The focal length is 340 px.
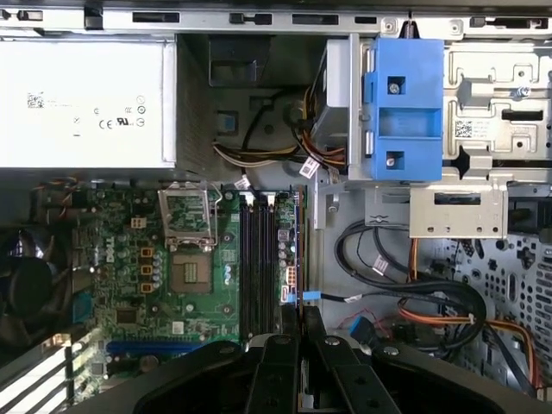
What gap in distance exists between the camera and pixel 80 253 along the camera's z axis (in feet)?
1.150

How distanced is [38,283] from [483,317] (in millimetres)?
354

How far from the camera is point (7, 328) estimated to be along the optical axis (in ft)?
0.752

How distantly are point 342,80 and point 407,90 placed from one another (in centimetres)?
3.8

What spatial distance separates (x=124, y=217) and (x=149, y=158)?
16.7cm

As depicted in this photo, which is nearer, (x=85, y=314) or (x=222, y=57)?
(x=222, y=57)

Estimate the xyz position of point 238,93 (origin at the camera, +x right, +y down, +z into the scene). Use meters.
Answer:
(-0.040, -0.123, 0.357)

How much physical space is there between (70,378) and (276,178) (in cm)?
30.2

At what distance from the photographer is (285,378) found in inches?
3.49

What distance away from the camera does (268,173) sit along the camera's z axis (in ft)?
1.177

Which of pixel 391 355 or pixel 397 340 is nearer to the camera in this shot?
pixel 391 355

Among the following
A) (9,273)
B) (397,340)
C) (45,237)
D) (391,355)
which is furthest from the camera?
(397,340)

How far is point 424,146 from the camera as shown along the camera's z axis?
19.6 cm

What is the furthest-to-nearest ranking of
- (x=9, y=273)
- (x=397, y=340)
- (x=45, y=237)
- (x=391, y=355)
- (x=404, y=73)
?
(x=397, y=340) > (x=45, y=237) > (x=9, y=273) > (x=404, y=73) > (x=391, y=355)

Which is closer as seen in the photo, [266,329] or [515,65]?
[515,65]

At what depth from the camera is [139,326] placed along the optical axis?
1.161 feet

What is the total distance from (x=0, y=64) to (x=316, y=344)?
0.242 meters

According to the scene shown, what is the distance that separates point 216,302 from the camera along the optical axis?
35.3cm

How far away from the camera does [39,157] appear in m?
0.207

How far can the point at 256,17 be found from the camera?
196 mm

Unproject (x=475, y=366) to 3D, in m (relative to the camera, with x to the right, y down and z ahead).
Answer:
(0.181, 0.142, 0.307)

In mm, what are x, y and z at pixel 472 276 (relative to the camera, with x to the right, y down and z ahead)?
(181, 60, 312)

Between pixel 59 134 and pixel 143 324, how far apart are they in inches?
8.71
